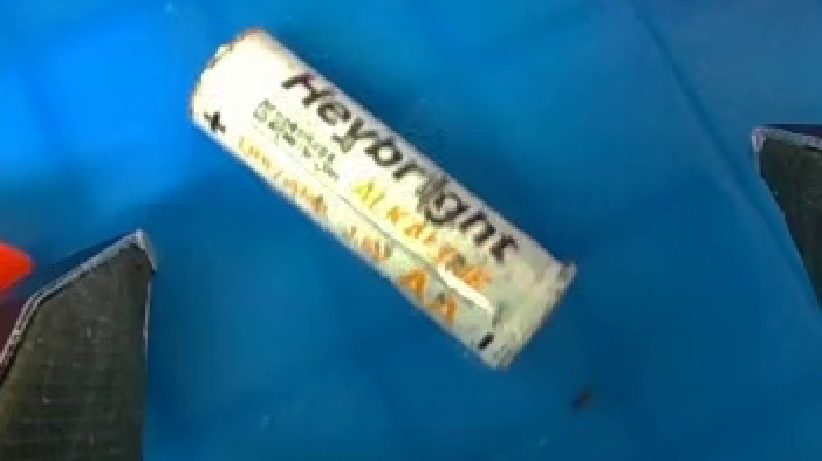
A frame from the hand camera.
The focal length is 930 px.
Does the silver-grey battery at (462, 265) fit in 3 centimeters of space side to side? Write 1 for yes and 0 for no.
1
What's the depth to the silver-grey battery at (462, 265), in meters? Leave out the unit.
0.102
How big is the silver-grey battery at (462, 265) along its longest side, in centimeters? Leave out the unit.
4.8
